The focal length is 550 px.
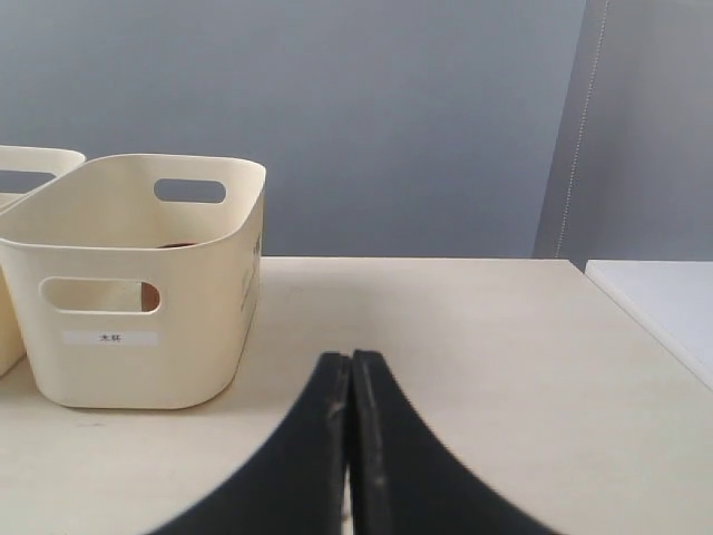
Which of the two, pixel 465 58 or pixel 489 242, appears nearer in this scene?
pixel 465 58

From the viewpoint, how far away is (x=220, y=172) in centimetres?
60.5

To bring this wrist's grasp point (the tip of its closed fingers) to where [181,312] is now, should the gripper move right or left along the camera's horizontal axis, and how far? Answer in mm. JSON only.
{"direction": "left", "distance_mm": 122}

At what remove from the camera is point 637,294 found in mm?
628

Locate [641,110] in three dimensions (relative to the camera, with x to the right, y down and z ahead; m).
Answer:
(0.468, -0.218, 0.906)

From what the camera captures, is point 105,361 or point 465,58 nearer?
point 105,361

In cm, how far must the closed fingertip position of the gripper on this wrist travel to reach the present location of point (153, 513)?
29.0

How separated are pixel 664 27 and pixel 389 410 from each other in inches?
38.35

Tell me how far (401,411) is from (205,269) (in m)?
0.316

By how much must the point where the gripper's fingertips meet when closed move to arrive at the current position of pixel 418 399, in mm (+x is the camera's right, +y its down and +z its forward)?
(53, 97, 337)

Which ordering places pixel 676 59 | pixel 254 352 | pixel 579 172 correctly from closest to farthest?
1. pixel 254 352
2. pixel 676 59
3. pixel 579 172

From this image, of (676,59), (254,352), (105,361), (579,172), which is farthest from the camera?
(579,172)

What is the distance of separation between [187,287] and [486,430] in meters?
0.250

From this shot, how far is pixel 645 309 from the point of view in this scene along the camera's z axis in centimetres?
59.8

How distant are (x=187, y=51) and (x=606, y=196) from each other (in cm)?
76.2

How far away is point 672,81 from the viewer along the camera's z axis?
852 millimetres

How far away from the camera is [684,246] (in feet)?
2.799

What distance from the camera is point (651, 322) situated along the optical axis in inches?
22.76

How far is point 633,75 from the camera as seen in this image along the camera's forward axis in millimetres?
913

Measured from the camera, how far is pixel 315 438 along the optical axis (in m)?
0.082

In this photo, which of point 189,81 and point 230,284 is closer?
point 230,284

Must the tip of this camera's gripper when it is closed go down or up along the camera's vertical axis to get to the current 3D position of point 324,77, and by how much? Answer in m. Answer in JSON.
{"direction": "up", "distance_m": 0.315}

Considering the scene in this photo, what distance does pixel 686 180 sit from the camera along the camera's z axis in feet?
2.754

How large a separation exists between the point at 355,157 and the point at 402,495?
94.1cm

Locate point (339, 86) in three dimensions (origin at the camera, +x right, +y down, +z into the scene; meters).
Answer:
(-0.027, -0.270, 0.940)

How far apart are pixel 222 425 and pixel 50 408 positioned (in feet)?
0.437

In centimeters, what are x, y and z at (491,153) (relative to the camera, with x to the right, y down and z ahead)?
(25.0, -16.7, 100.5)
